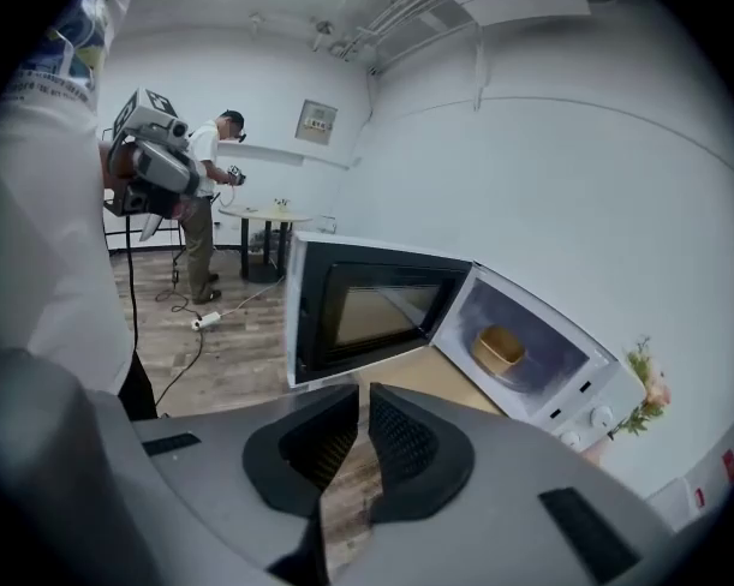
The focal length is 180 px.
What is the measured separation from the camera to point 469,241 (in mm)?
1086

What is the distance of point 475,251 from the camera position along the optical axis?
41.58 inches

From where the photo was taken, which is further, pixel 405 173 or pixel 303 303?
pixel 405 173

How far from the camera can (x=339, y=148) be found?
6.770 ft

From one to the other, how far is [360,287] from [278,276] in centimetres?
196.1

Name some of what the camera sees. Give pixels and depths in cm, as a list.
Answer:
- open door (371,311): 26.1 cm
- container (501,347): 44.2 cm
- round table (269,215): 142.7 cm

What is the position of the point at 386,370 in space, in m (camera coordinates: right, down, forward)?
(0.040, 0.160, 0.357)

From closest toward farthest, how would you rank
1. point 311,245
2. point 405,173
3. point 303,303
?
point 311,245
point 303,303
point 405,173

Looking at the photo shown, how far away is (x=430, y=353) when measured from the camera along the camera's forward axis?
43.7 cm

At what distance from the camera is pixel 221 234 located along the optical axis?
206.1cm

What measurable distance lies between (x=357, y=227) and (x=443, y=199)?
1.161 m

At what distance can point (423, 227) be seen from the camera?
138.5 centimetres

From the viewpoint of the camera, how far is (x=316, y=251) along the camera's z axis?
0.168 m

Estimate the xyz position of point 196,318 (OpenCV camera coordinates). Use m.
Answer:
(-1.297, 0.198, 1.072)

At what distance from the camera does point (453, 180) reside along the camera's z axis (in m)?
1.127

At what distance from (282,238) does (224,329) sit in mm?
1056

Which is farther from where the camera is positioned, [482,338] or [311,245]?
[482,338]

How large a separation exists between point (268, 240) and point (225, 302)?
3.107 feet
